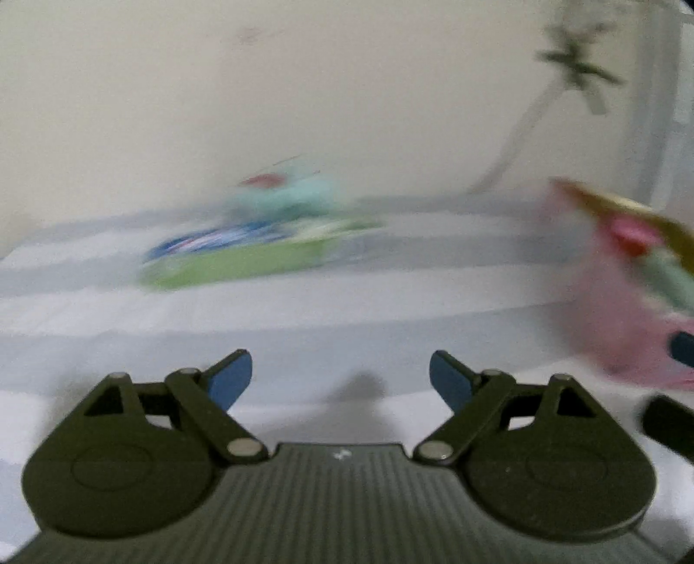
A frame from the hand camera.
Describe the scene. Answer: A dark gripper with its jaws open faces a surface covered in grey and white stripes. A green and blue packet lies toward the back with a pale teal item on or behind it, and a pink container holding things is on the right. The photo is blurry, and a pale wall is in the background.
How far is the pale wall @ column 304, row 87 located from point column 325, row 10? (Unit: millimetres) Answer: 105mm.
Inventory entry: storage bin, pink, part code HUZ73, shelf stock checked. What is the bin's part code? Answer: The bin's part code is HUZ73.
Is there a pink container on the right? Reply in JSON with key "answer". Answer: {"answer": "yes"}
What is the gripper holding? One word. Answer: Nothing
